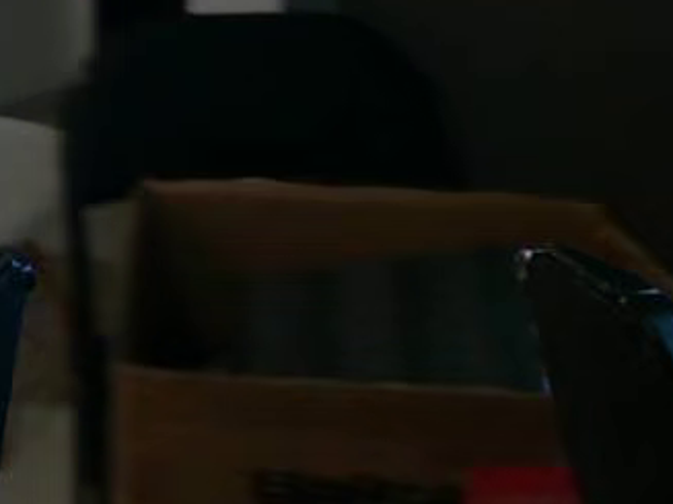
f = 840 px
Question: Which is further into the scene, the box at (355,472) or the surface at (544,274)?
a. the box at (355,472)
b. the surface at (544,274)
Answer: a

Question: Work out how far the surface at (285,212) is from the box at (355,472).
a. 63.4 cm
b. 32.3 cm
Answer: b

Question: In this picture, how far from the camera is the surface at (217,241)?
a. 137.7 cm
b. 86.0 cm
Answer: b

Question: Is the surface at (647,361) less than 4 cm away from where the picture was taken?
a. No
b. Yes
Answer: a

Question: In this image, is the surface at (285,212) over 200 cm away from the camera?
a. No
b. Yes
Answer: a

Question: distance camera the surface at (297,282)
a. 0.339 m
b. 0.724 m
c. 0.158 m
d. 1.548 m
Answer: b

